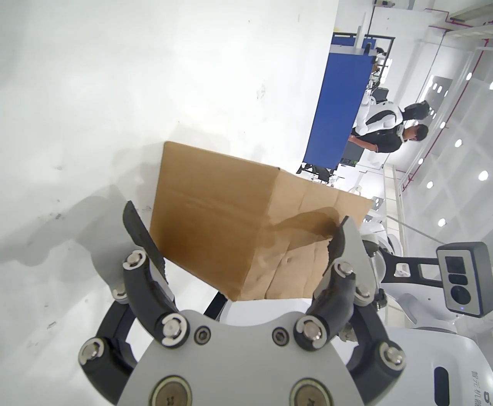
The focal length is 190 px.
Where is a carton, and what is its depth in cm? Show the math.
Pixel: (216, 216)
Endpoints: (237, 301), (270, 165)
Size in the image = √((270 − 237)² + (301 − 165)²) = 140 px
Physical size ≈ 7.9 cm
Depth = focal length × physical size ÷ size in the image = 190 × 7.9 ÷ 140 = 10.7 cm
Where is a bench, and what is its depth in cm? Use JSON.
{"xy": [70, 185], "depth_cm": 8.1}
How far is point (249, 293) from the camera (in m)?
0.110
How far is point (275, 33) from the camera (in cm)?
19.6
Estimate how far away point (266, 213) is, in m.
0.097
